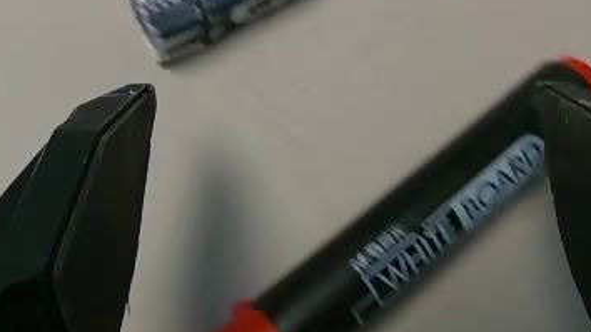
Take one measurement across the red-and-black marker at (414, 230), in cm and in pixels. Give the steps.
True size ≈ 1.7 cm
Edge pixels: (388, 196), (438, 260)
Size in the image = √((438 − 388)² + (260 − 196)²) = 81 px
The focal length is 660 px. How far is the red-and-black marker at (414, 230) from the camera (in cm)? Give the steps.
Distance from the camera = focal length × true size / size in the image = 660 × 1.7 / 81 = 13.9 cm
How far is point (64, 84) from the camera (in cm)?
15.4
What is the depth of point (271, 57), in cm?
16.1
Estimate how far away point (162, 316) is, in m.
0.134
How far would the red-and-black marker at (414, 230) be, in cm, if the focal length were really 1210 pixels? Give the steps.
Distance from the camera = focal length × true size / size in the image = 1210 × 1.7 / 81 = 25.4 cm
